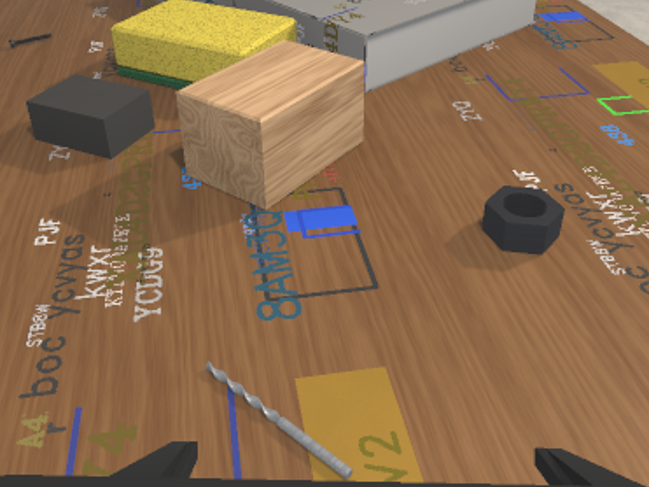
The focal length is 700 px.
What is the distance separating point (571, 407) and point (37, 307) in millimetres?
179

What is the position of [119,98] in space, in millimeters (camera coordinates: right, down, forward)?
(-100, -70, 333)

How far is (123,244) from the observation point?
0.28m

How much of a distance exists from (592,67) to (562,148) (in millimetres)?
105

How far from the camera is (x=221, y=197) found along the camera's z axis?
30.3 centimetres

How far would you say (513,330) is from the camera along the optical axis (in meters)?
0.24

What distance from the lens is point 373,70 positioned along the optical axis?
38.4 centimetres

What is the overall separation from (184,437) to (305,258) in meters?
0.09

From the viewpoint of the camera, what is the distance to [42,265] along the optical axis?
0.27 meters

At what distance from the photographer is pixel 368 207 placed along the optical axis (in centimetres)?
29.6

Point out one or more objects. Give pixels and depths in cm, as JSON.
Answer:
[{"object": "block", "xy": [272, 119], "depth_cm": 27.3}, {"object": "nut", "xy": [522, 230], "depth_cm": 26.5}, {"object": "book", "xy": [354, 7], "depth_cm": 39.9}, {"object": "bolt", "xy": [30, 39], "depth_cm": 44.7}, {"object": "sponge", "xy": [193, 41], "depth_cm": 36.8}]

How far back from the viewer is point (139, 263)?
267 mm

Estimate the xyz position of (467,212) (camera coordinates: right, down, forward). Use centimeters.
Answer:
(5.9, -1.3, 29.3)

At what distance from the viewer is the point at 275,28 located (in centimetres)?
38.1

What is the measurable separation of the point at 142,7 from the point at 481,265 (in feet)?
1.18
